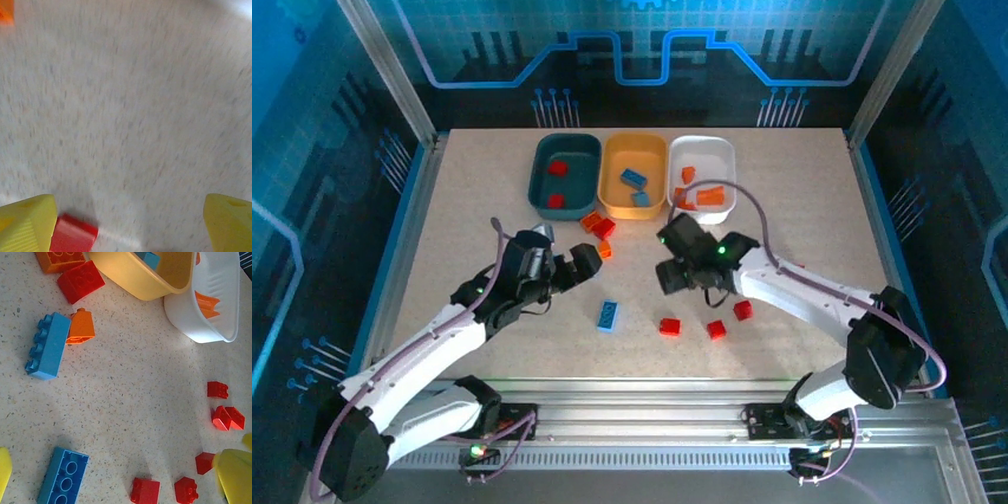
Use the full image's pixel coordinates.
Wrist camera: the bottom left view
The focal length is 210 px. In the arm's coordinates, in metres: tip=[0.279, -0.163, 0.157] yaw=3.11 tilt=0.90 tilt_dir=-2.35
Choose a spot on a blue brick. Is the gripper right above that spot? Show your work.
Blue brick: at (47, 345)
Spot straight below the gripper: (17, 432)
Offset right in the image: about 0.013 m
Offset up in the image: about 0.082 m
Image right, in the arm's axes = (cos(yaw), sin(yaw)) = (cos(3.11), sin(3.11)) = (-1.000, 0.032)
Image up, in the arm's axes = (-sin(yaw), cos(yaw)) = (-0.032, -1.000)
Move = offset right * image right + offset up * image up = 0.013 * (-1.000, 0.032) + 0.082 * (-0.032, -1.000) = (-0.016, -0.082) m
New position = tip + move = (0.279, -0.163) + (-0.016, -0.082) = (0.263, -0.245) m
Distance to move = sqrt((-0.016)^2 + (-0.082)^2) = 0.084 m
Lined up (within 0.02 m)? 0.084 >= 0.02, so no
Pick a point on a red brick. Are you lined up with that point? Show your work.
Red brick: at (145, 491)
Spot straight below the gripper: (17, 432)
Offset right in the image: about 0.167 m
Offset up in the image: about -0.086 m
Image right, in the arm's axes = (cos(yaw), sin(yaw)) = (cos(3.11), sin(3.11)) = (-1.000, 0.032)
Image up, in the arm's axes = (-sin(yaw), cos(yaw)) = (-0.032, -1.000)
Move = offset right * image right + offset up * image up = 0.167 * (-1.000, 0.032) + (-0.086) * (-0.032, -1.000) = (-0.164, 0.091) m
New position = tip + move = (0.279, -0.163) + (-0.164, 0.091) = (0.115, -0.072) m
Distance to move = sqrt((-0.164)^2 + 0.091^2) = 0.188 m
Lined up (within 0.02 m)? 0.188 >= 0.02, so no
